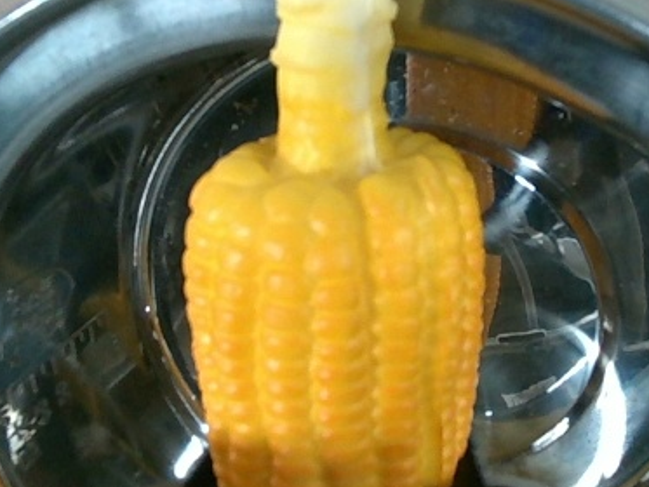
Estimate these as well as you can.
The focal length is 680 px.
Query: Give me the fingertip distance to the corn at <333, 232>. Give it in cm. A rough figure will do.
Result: The fingertips are 8 cm from the corn at <333, 232>.
